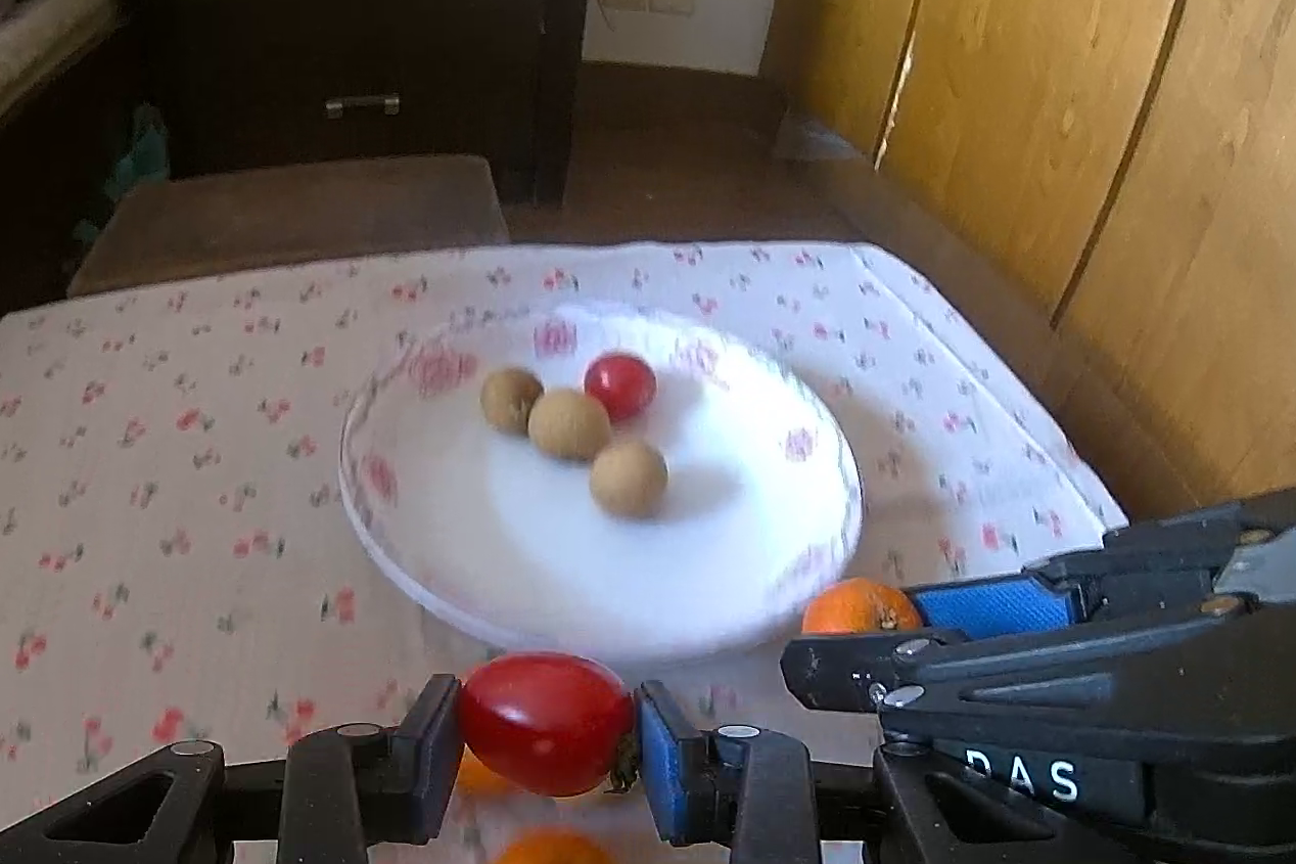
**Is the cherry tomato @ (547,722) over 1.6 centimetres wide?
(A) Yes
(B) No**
(A)

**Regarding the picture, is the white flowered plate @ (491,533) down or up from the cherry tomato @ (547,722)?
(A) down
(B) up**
(B)

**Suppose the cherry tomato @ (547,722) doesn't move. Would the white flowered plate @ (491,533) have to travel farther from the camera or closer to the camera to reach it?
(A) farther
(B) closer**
(B)

